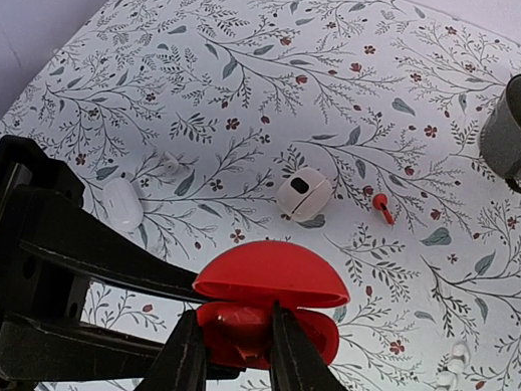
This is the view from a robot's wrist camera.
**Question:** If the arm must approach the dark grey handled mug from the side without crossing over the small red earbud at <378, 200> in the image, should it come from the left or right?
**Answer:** right

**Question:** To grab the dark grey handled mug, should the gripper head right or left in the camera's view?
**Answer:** right

